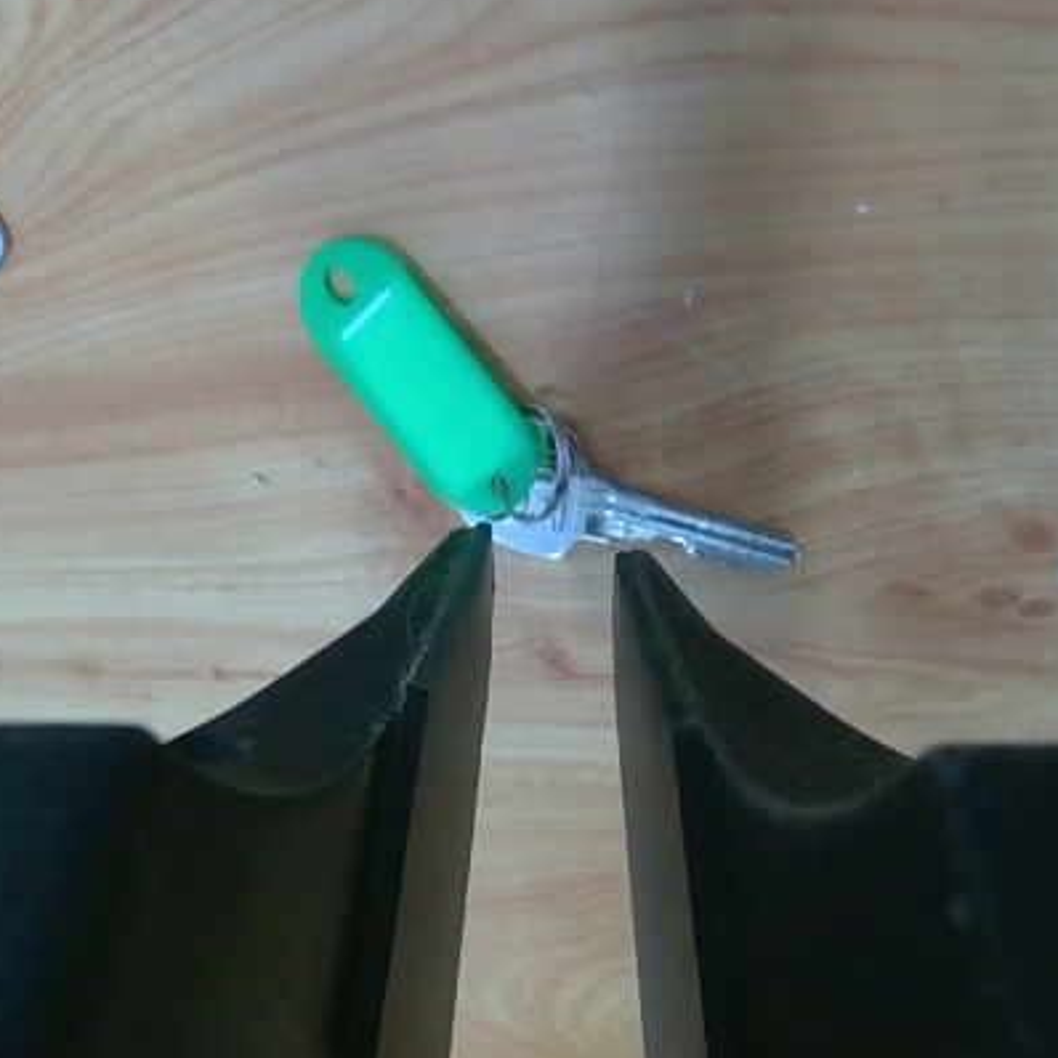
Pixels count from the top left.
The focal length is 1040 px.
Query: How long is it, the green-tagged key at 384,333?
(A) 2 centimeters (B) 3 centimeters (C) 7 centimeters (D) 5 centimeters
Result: D
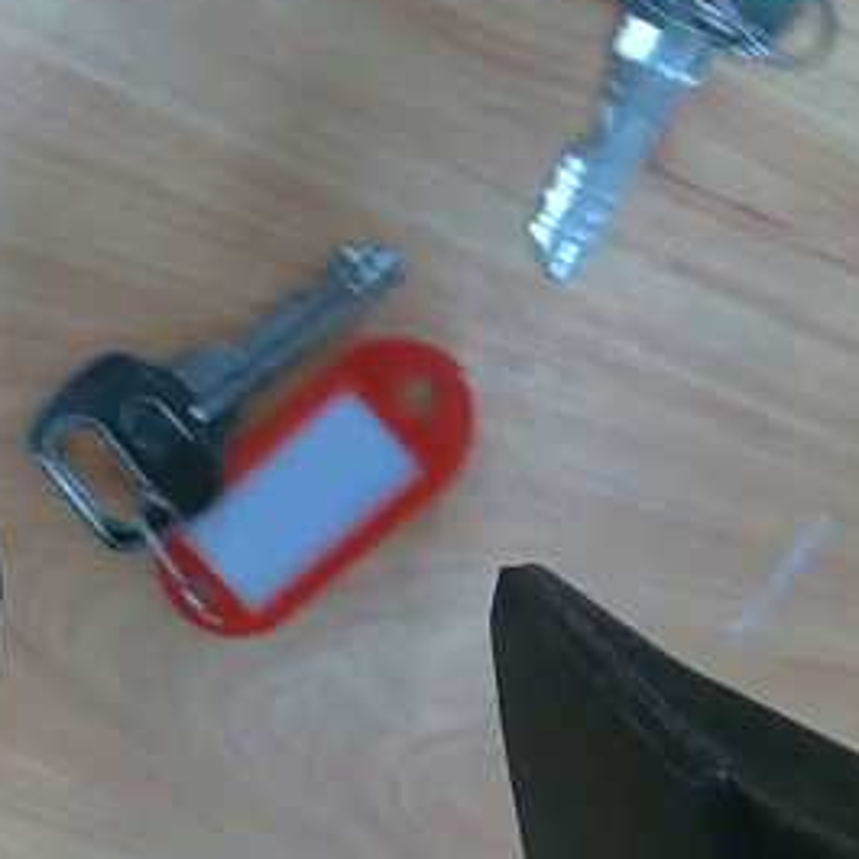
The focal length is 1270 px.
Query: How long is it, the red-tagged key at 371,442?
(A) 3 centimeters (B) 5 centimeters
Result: B
